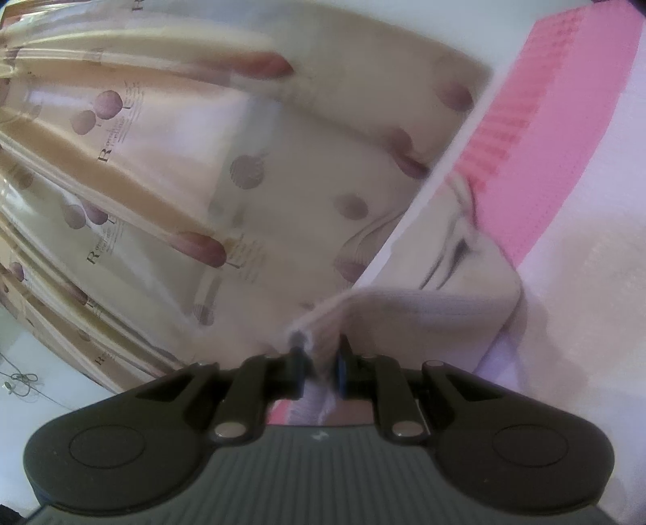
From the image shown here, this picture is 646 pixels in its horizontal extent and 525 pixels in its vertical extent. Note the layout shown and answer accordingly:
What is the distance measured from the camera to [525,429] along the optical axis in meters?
0.049

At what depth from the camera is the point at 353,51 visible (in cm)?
42.3

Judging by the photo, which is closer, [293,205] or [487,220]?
[487,220]

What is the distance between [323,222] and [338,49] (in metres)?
0.358

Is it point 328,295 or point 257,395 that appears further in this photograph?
point 328,295

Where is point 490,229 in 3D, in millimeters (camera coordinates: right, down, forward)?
(175, -45, 276)

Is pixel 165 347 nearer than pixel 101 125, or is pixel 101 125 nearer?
pixel 101 125

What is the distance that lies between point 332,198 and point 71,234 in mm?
892

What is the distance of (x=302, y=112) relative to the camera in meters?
0.510

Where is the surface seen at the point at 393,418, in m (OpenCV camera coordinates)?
(0.016, 0.032, 0.060)

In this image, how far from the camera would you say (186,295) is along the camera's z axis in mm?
801

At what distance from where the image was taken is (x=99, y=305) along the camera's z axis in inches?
33.08

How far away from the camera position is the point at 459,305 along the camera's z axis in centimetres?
14.9

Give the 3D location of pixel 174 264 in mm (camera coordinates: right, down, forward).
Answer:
(-406, -23, 752)

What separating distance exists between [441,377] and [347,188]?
1.810 feet

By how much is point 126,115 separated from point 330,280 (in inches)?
26.45

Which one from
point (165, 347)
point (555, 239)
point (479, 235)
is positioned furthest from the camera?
point (165, 347)

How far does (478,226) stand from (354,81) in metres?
0.338

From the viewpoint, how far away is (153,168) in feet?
1.953

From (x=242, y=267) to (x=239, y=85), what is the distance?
1.275 ft

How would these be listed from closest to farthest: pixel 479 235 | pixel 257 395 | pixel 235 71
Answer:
1. pixel 257 395
2. pixel 479 235
3. pixel 235 71

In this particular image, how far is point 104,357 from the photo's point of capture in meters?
1.106

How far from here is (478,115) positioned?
0.423m
